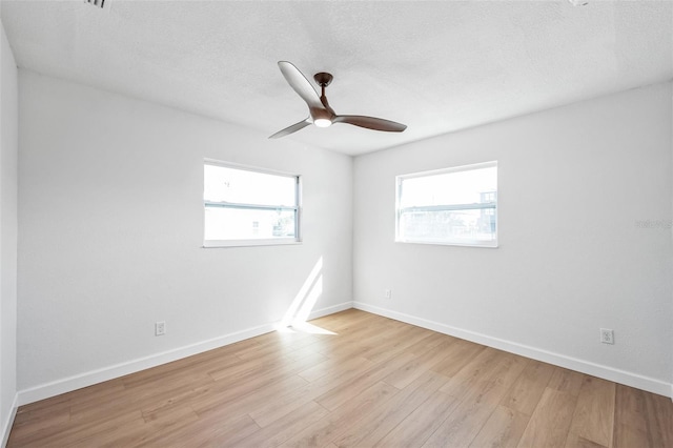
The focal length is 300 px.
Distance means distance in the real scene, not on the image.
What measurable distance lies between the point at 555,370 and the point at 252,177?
11.8 feet

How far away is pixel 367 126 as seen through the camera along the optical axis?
232cm

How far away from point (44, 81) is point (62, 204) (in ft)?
3.03

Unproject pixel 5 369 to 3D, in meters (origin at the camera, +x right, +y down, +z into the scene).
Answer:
(-2.02, 0.89, 1.81)

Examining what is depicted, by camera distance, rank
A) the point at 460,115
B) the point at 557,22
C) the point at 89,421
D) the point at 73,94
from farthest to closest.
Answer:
the point at 460,115 → the point at 73,94 → the point at 89,421 → the point at 557,22

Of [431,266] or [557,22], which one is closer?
[557,22]

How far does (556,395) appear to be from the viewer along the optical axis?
88.7 inches

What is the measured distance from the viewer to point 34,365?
2.17 meters

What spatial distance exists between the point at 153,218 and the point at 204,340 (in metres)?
1.33

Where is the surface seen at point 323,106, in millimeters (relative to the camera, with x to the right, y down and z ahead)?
(-90, -802, 2027)

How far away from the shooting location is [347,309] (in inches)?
180

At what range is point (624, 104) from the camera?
2.46 metres

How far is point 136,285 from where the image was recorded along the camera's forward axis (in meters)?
2.63

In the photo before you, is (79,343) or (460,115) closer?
(79,343)

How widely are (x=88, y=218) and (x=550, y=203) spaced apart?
160 inches

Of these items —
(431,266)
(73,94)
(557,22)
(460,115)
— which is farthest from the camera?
(431,266)

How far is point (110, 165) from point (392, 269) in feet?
11.0

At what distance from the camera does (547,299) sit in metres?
2.84

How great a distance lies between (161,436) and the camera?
1811 mm

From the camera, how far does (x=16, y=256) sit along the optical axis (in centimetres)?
206

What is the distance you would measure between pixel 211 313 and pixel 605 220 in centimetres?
378

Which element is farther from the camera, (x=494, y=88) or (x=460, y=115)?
(x=460, y=115)

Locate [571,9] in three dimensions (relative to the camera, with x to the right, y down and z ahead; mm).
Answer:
(1244, -1132, 1568)
